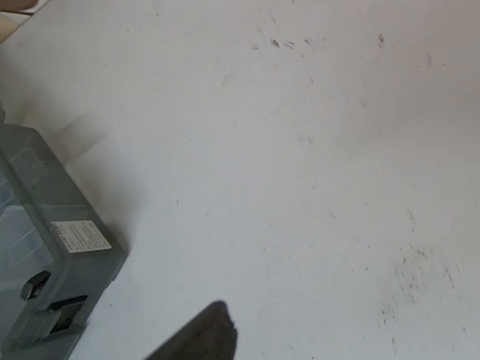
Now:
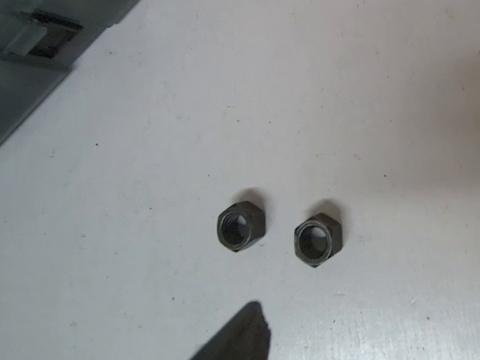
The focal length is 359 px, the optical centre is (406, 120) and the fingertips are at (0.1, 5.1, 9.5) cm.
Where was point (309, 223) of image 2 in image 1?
out of view
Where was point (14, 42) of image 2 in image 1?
[38, 331]
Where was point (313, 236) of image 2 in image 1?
out of view
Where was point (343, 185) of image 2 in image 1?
out of view
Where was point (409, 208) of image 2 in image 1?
out of view
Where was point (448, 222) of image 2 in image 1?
out of view
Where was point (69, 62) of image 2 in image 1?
[83, 321]
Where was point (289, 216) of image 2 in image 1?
out of view
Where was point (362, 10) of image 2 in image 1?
[274, 227]
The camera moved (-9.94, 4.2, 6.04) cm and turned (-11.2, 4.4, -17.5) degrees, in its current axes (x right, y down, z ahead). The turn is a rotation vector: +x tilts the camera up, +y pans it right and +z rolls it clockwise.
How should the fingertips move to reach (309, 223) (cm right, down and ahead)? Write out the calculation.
Match in image 1: out of view, so can't triangulate
Depth by eye ≈ 17.5 cm
Right of the camera ≈ -4.8 cm
Down from the camera ≈ 4.7 cm
Offset = (right, down, depth) − fingertips = (-4.8, 4.7, 17.5) − (0.1, 5.1, 9.5) = (-4.9, -0.4, 8.0) cm
Between the fingers? no
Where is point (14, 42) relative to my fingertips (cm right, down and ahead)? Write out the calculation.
Match in image 1: (38, 331)
Lens distortion: small, but non-square pixels can throw off triangulation
Depth by eye ≈ 19.5 cm
Right of the camera ≈ -21.4 cm
Down from the camera ≈ -3.9 cm
Offset = (right, down, depth) − fingertips = (-21.4, -3.9, 19.5) − (0.1, 5.1, 9.5) = (-21.5, -9.0, 10.0) cm
Between the fingers? no
